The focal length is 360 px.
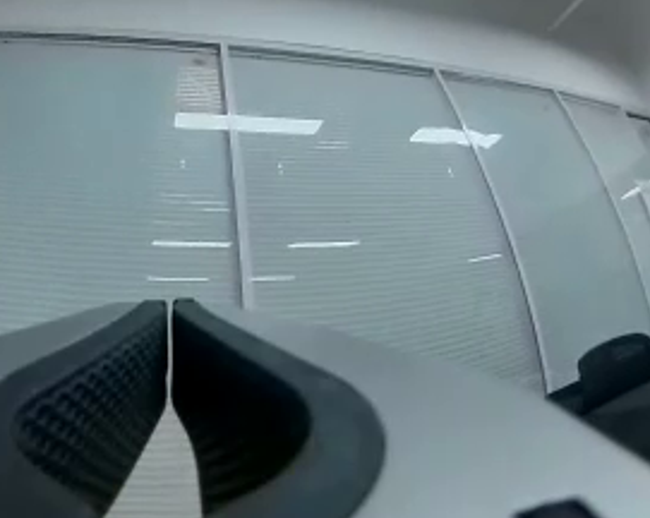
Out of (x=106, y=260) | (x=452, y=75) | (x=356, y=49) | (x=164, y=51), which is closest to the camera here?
(x=106, y=260)

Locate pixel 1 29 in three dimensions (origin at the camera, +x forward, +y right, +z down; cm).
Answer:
(80.6, -119.8, -82.2)

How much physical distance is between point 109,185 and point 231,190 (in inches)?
15.21

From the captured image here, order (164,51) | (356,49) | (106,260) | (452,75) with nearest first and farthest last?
(106,260) → (164,51) → (356,49) → (452,75)

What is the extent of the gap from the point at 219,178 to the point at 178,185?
137 millimetres

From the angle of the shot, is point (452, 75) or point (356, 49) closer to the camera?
point (356, 49)

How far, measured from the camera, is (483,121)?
1819mm

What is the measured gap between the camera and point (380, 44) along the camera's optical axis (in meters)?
1.674

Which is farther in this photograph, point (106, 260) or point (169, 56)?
point (169, 56)

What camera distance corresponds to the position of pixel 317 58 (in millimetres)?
1466

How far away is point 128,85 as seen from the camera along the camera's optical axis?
3.411ft

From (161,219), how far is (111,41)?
778mm

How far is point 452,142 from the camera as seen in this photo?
165.0 cm

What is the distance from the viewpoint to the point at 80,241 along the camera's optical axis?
86.6 cm

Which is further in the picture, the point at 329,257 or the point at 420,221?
the point at 420,221

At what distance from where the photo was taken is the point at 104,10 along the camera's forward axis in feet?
3.431

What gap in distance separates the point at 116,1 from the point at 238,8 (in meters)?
0.577

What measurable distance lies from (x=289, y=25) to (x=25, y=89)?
1.203m

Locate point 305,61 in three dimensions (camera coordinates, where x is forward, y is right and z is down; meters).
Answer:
(1.437, -0.034, -0.824)

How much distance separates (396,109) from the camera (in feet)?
5.146

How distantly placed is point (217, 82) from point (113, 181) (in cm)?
57.0

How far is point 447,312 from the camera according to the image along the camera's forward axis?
1361mm

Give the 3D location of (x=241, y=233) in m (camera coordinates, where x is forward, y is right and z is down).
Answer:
(1.091, -0.243, -0.069)
